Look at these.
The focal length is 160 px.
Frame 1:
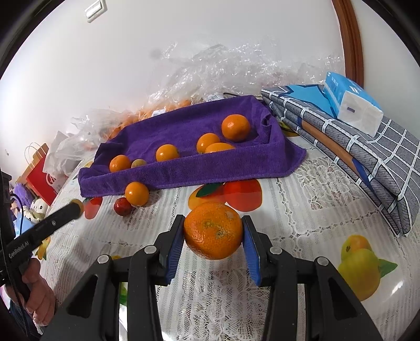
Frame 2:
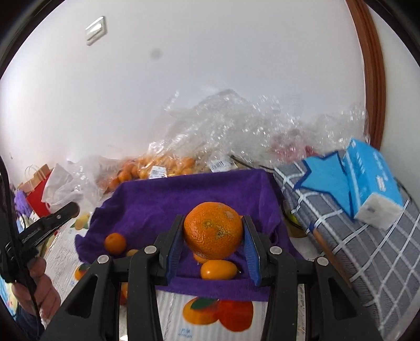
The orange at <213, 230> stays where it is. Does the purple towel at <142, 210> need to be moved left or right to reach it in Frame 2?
Right
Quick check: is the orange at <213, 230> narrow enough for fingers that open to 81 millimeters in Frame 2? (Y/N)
Y
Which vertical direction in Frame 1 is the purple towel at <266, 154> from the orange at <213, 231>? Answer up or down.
Up
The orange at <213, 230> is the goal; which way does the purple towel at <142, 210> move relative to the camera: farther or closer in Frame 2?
Closer
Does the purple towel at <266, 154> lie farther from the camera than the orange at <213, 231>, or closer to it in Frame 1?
Farther
